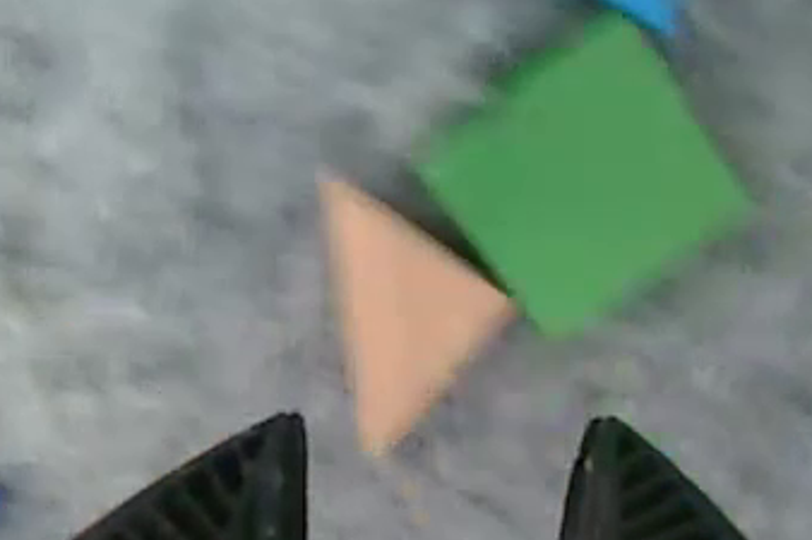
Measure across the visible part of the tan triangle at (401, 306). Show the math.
True size ≈ 2.4 cm
Edges: (342, 316), (499, 291)
Apparent size = √((499 − 342)² + (316 − 291)²) = 159 px
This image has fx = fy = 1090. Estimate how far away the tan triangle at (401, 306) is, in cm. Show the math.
Depth = focal length × true size / apparent size = 1090 × 2.4 / 159 = 16.5 cm
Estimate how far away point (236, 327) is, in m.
0.17
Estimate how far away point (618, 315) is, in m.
0.18
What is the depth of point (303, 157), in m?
0.17
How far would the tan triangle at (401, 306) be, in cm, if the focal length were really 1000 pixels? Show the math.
Depth = focal length × true size / apparent size = 1000 × 2.4 / 159 = 15.1 cm
